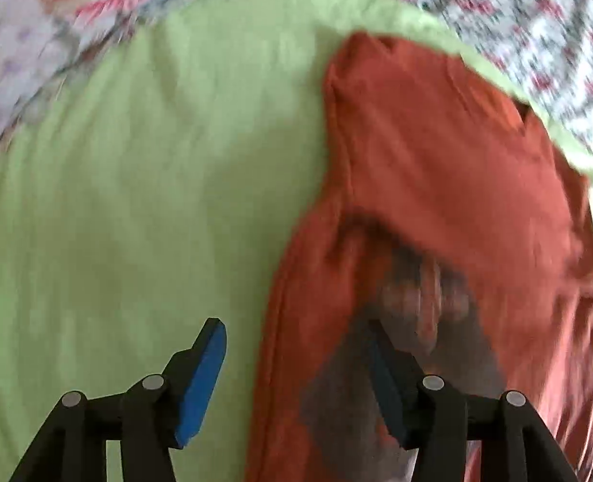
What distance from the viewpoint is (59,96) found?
0.547 ft

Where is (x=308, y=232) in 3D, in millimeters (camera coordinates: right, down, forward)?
(6, -4, 158)

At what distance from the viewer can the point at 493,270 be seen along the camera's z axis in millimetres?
206

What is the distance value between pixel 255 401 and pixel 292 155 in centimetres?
15.3

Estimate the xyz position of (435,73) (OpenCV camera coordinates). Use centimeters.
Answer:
(14.6, -17.7, 25.3)

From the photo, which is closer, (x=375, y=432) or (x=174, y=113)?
(x=375, y=432)

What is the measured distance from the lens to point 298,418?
0.135 meters

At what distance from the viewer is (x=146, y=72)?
0.631 ft

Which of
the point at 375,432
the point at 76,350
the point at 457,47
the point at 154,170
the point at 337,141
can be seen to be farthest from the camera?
the point at 457,47

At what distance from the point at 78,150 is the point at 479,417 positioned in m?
0.250

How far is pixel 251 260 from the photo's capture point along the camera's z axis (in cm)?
16.2

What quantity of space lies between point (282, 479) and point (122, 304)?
0.411 ft

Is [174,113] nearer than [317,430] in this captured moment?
No

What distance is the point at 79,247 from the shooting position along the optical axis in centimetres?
13.8

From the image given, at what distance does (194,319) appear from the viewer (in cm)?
14.2

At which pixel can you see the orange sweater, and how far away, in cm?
(443,156), 23.0 cm

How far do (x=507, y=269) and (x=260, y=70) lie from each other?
10.69 inches

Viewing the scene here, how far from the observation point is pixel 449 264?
194mm
